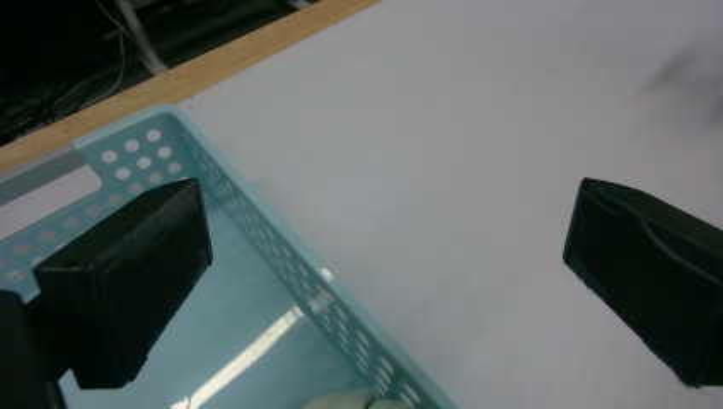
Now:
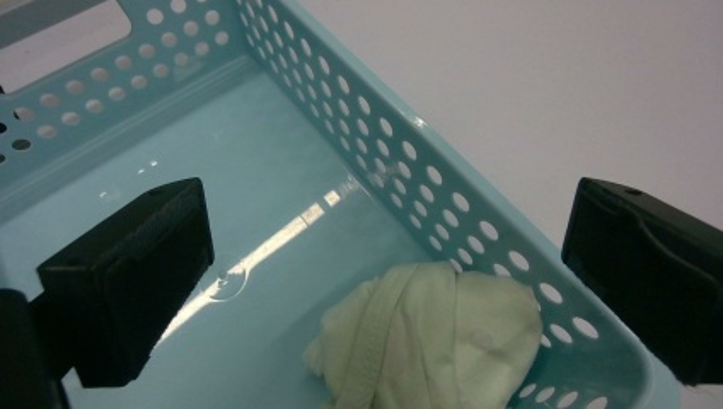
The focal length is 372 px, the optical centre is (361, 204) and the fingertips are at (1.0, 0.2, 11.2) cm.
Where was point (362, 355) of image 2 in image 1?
out of view
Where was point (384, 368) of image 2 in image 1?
out of view
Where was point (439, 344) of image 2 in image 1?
out of view
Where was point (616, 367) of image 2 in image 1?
out of view
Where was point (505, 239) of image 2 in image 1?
[399, 374]
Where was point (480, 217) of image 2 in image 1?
[378, 353]
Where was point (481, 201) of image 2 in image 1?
[375, 342]
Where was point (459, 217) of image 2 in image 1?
[367, 350]
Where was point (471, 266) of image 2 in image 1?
[388, 393]
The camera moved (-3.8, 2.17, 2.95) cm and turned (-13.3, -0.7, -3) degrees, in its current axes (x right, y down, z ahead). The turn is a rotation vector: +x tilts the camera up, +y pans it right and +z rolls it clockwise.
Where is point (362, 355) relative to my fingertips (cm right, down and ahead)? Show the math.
In image 1: out of view, so can't triangulate
Depth: about 15.2 cm
Right of the camera = (x - centre x) * depth / focal length = (362 - 361) * 15.2 / 372 = 0.0 cm
Down from the camera = (y - centre y) * depth / focal length = (355 - 204) * 15.2 / 372 = 6.2 cm
Offset = (right, down, depth) - fingertips = (0.0, 6.2, 15.2) - (1.0, 0.2, 11.2) = (-1.0, 6.0, 4.0) cm
Is that point where the fingertips would close? no
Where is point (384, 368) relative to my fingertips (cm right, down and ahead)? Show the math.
In image 1: out of view, so can't triangulate
Depth: about 14.9 cm
Right of the camera = (x - centre x) * depth / focal length = (384 - 361) * 14.9 / 372 = 0.9 cm
Down from the camera = (y - centre y) * depth / focal length = (368 - 204) * 14.9 / 372 = 6.6 cm
Offset = (right, down, depth) - fingertips = (0.9, 6.6, 14.9) - (1.0, 0.2, 11.2) = (-0.1, 6.4, 3.7) cm
Is that point where the fingertips would close? no
